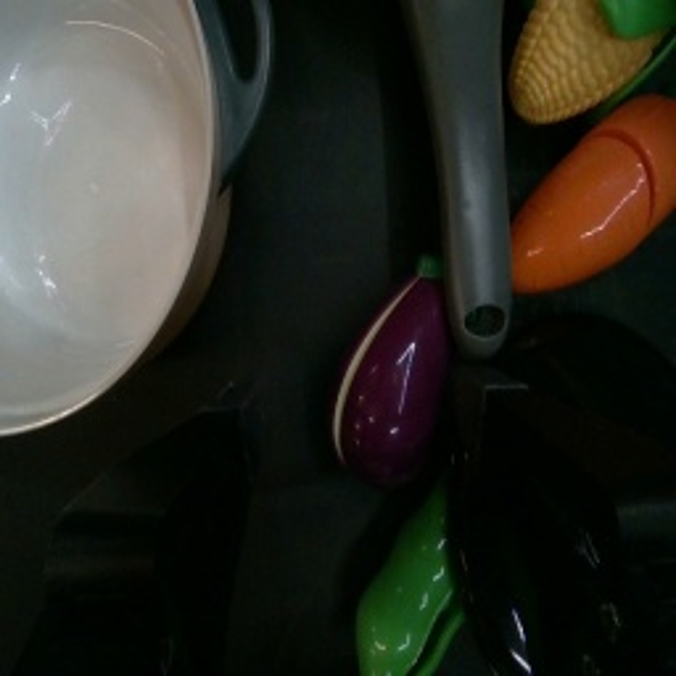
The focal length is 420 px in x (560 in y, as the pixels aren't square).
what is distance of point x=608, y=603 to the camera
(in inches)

2.9 in

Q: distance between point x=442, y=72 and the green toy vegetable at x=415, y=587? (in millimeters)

130 mm

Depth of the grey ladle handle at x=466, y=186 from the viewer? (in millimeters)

131 mm

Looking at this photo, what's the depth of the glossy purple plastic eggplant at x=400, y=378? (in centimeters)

14.2 cm

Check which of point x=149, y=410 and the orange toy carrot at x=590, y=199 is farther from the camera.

Point x=149, y=410

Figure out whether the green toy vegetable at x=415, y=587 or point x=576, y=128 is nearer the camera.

The green toy vegetable at x=415, y=587

